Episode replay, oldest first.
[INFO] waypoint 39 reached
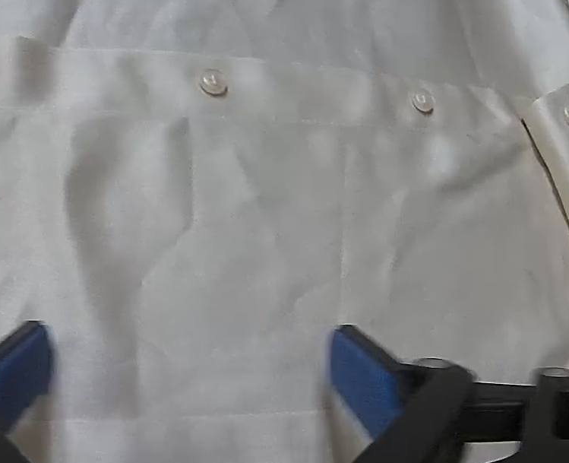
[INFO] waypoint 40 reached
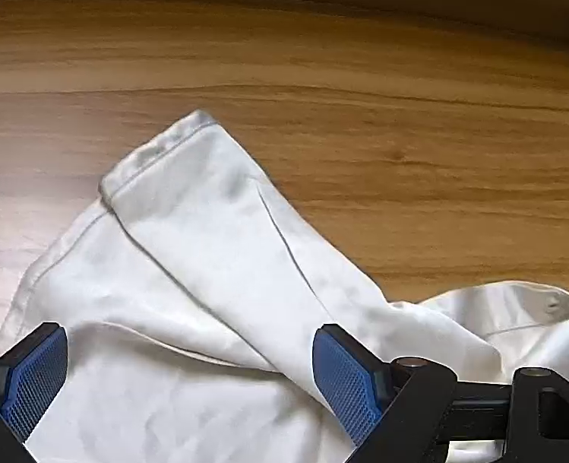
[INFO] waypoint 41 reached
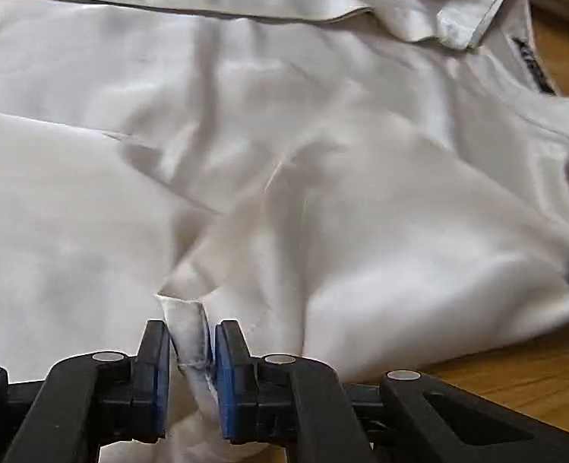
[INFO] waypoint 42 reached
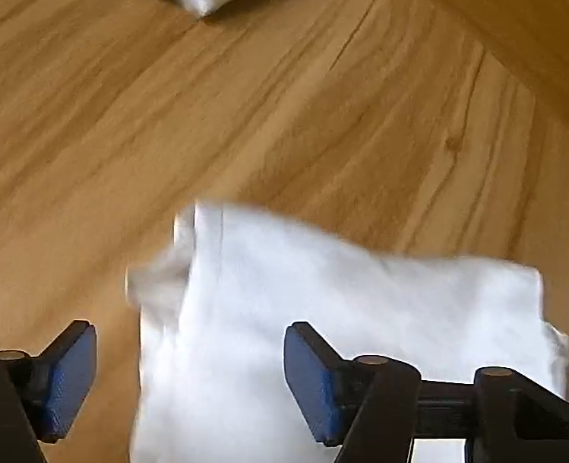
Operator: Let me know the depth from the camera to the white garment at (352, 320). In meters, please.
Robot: 0.282 meters
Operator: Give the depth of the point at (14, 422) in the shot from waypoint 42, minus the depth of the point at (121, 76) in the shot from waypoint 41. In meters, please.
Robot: -0.163 meters
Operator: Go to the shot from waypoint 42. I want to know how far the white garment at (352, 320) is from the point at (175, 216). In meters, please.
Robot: 0.105 meters
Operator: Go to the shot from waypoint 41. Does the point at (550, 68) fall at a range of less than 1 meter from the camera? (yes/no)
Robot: yes
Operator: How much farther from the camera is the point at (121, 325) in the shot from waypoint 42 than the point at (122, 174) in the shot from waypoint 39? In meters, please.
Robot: 0.079 meters
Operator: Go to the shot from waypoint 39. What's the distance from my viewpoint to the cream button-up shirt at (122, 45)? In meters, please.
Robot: 0.187 meters
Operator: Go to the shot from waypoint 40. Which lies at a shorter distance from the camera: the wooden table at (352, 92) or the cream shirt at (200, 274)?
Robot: the cream shirt
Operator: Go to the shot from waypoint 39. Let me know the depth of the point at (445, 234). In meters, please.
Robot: 0.205 meters
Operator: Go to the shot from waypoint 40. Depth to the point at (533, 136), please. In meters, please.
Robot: 0.410 meters
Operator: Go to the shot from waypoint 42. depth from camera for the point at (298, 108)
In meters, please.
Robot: 0.372 meters
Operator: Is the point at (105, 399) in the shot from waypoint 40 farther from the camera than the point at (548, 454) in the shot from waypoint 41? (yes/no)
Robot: yes
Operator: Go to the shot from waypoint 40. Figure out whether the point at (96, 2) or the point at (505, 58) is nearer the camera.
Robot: the point at (96, 2)
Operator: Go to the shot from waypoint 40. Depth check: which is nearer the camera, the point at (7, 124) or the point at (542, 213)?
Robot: the point at (7, 124)
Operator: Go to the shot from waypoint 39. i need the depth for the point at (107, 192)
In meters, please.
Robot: 0.171 meters
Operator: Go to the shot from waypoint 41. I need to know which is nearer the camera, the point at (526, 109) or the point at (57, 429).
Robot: the point at (57, 429)
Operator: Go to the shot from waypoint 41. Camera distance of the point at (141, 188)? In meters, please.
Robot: 0.213 meters
